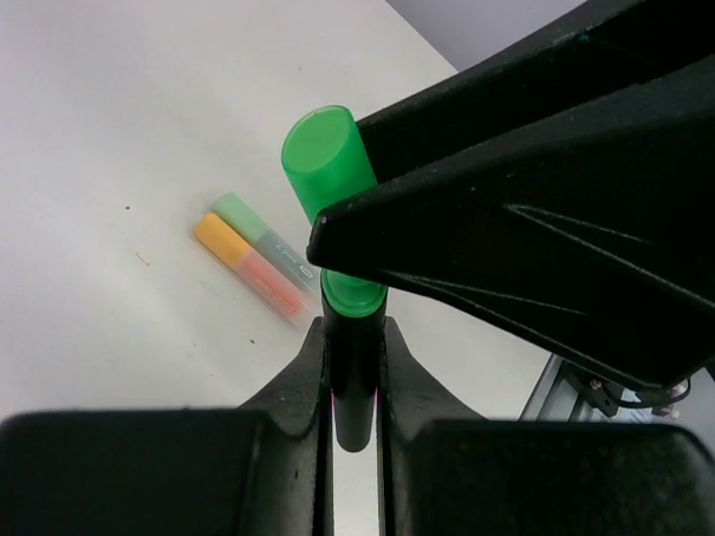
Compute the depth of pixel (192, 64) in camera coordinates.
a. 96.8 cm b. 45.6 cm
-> b. 45.6 cm
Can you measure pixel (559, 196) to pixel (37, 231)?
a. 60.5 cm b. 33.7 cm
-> b. 33.7 cm
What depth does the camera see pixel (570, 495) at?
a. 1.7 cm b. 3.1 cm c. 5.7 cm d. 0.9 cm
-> b. 3.1 cm
